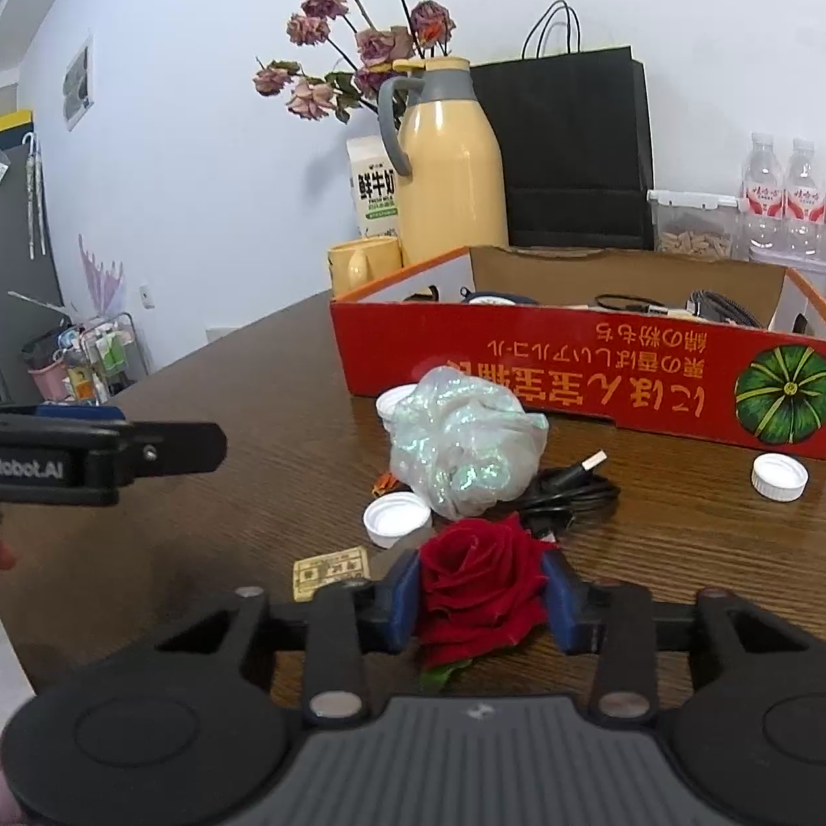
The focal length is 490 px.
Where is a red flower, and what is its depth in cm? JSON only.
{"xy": [482, 580], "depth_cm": 12.9}
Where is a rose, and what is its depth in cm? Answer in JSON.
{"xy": [380, 47], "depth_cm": 47.8}
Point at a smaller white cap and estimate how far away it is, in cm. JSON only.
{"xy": [779, 476], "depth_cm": 20.9}
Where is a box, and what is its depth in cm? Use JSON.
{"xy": [776, 387], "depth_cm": 22.2}
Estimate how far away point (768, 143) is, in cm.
48.7
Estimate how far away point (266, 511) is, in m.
0.235
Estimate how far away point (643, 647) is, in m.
0.071
